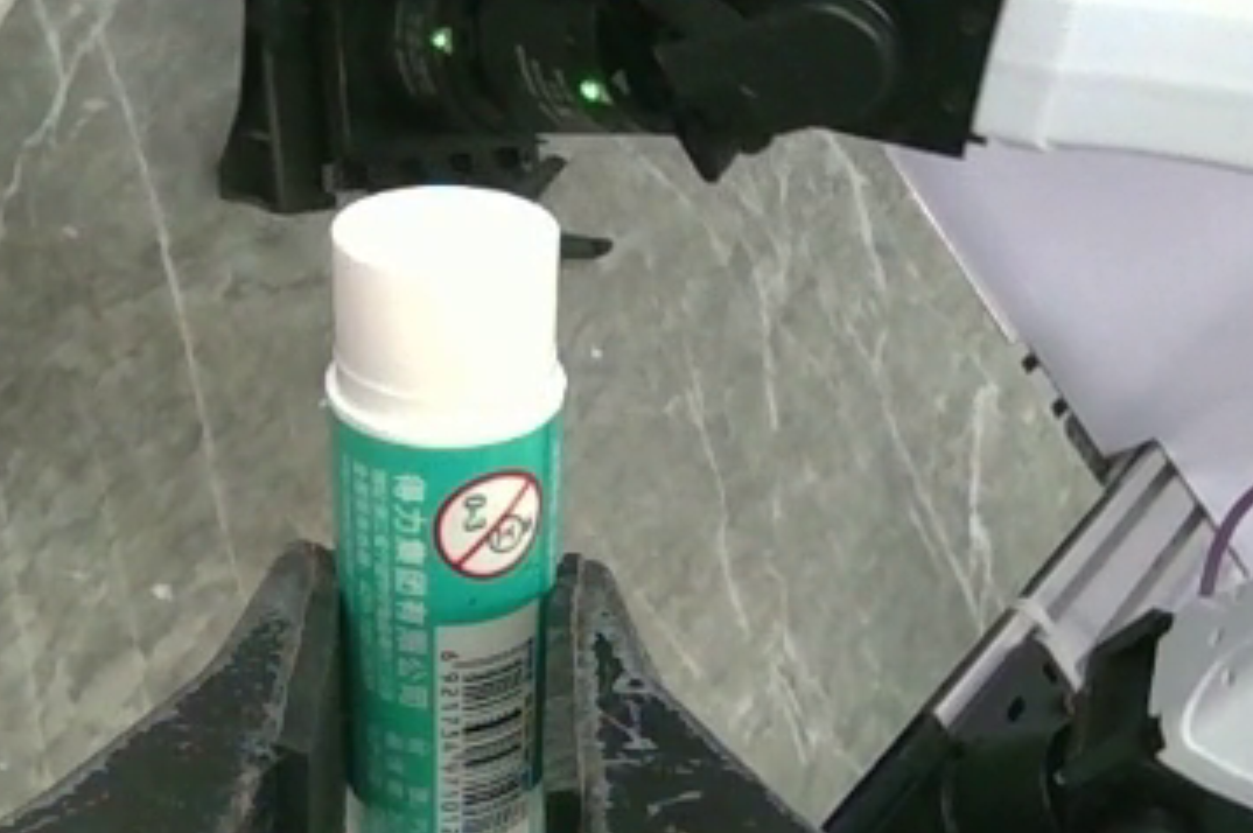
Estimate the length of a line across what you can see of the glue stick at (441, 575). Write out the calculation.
Actual size ≈ 1.7 cm
Edges: (341, 575), (551, 575)
Size in pixels = 551 − 341 = 210 px
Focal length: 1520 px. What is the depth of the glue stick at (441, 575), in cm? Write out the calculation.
Depth = focal length × actual size ÷ size in pixels = 1520 × 1.7 ÷ 210 = 12.3 cm
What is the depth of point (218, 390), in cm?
53.6
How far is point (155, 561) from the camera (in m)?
0.50
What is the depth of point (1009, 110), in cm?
35.1
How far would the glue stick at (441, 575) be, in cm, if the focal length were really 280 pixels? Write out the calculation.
Depth = focal length × actual size ÷ size in pixels = 280 × 1.7 ÷ 210 = 2.3 cm
